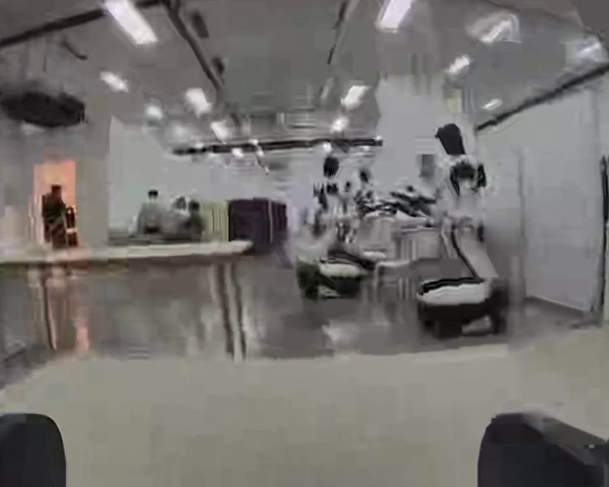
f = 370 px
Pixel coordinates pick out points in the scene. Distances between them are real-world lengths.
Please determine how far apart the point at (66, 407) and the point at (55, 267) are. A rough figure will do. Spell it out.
One hundred thirty-six centimetres.
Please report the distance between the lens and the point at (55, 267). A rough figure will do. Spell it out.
One hundred seventy-seven centimetres.
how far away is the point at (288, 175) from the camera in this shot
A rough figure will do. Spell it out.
Seven hundred ninety-six centimetres.
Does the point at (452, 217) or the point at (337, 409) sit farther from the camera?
The point at (452, 217).
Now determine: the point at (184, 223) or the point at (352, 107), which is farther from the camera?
The point at (352, 107).
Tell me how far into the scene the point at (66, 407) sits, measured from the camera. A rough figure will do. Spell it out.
Seventy-three centimetres.
